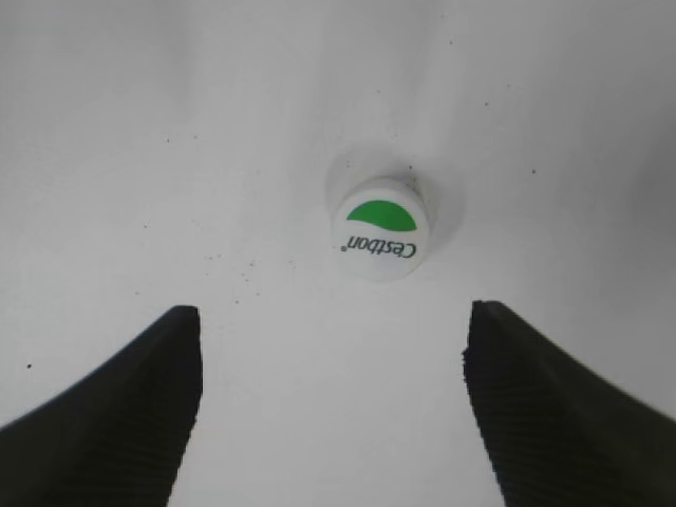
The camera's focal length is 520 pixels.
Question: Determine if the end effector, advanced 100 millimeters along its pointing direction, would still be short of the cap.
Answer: No.

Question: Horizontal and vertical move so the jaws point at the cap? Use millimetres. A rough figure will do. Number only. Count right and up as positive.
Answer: (15, 10)

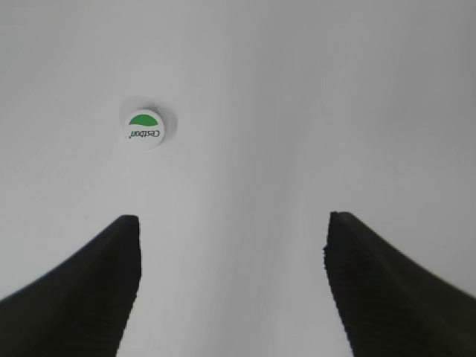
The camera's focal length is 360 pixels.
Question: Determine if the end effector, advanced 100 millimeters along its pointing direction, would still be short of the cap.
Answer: Yes.

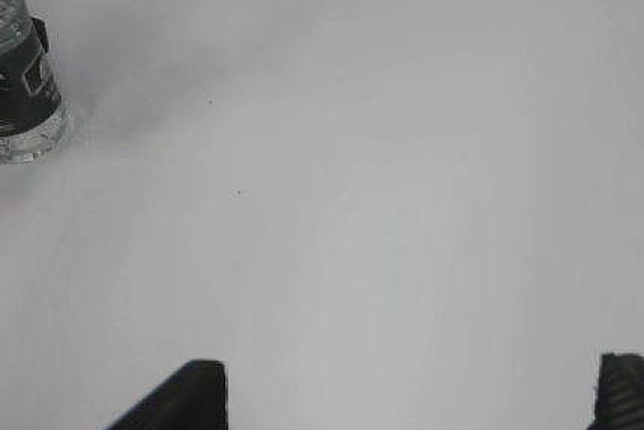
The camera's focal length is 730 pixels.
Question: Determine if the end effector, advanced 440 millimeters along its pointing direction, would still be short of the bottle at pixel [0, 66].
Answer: No.

